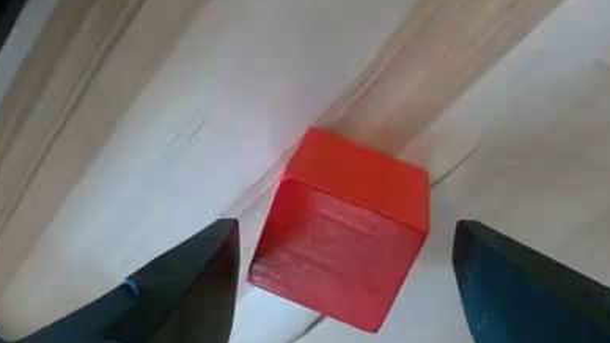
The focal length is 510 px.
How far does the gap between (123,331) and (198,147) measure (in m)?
0.076

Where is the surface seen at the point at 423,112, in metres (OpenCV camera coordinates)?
(0.027, -0.014, 0.116)

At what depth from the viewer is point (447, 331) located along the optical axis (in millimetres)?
139

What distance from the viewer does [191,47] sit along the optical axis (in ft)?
0.401

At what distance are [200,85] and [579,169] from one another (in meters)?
0.091

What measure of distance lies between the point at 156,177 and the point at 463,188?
0.263 feet

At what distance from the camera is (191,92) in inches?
5.00

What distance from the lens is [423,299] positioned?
0.447 ft

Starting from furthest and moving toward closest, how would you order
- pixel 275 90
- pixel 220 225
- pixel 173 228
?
pixel 173 228
pixel 275 90
pixel 220 225

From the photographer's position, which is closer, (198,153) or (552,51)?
(552,51)

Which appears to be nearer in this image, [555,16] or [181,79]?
[555,16]

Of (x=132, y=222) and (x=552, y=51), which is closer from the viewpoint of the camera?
(x=552, y=51)

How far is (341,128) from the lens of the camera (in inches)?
4.79

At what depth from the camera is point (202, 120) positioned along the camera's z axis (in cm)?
12.9

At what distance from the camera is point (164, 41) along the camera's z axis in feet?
0.404

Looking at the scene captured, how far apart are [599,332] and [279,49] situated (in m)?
0.084

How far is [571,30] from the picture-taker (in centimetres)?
10.2

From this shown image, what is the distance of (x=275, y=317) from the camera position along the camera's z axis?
0.490ft

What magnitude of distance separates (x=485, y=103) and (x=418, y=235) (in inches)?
1.40

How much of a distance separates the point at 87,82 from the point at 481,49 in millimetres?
98

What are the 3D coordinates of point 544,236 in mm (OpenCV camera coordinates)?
(57, 16, 121)

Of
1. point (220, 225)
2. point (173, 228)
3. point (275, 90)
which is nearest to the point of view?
point (220, 225)

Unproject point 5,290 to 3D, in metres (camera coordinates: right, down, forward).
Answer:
(-0.101, 0.040, 0.172)
